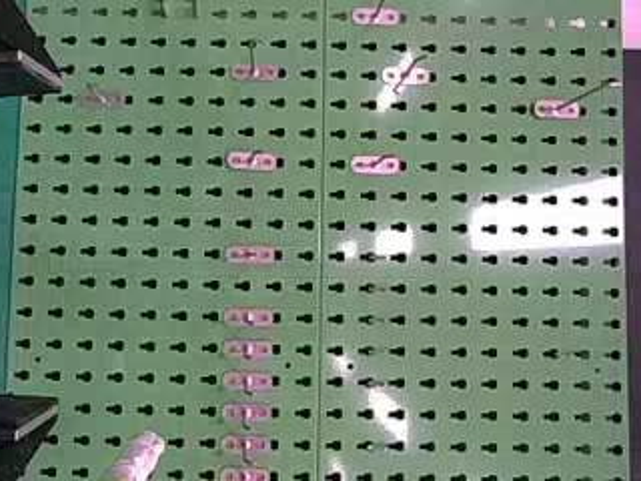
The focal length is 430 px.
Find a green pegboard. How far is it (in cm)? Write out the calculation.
Pixel: (443, 285)
Endpoints: (17, 240), (621, 240)
Span in the image = 621 − 17 = 604 px
Physical span ≈ 98.6 cm
Depth = focal length × physical span / span in the image = 430 × 98.6 / 604 = 70.2 cm
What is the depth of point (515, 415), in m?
0.694
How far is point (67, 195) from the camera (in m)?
0.700
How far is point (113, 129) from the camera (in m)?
0.707
